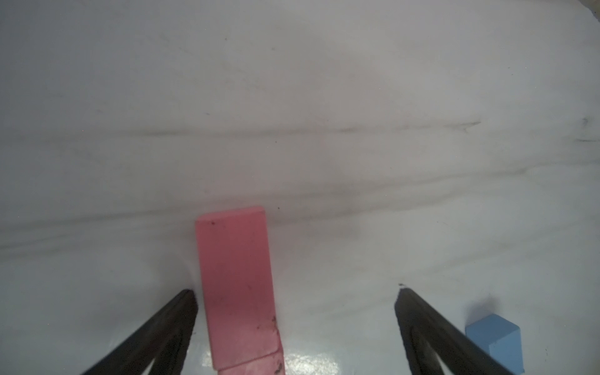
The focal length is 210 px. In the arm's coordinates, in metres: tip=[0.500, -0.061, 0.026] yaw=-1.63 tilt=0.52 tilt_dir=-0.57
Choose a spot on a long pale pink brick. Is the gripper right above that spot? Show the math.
Long pale pink brick: pixel (236, 275)
Going straight down, the gripper lands at: (289, 285)
Gap right in the picture ≈ -0.027 m
Gap up in the picture ≈ 0.014 m
Picture right, in the arm's axes = (cos(yaw), sin(yaw)) = (cos(-1.63), sin(-1.63)) = (-0.059, -0.998)
Picture up, in the arm's axes = (-sin(yaw), cos(yaw)) = (0.998, -0.059)
Move = gap right × picture right + gap up × picture up = -0.027 × (-0.059, -0.998) + 0.014 × (0.998, -0.059) = (0.016, 0.026) m
Target = tip + move = (0.500, -0.061) + (0.016, 0.026) = (0.516, -0.035) m
Distance to move = √(0.016² + 0.026²) = 0.031 m
Lined up (within 0.02 m)? 0.031 ≥ 0.02, so no
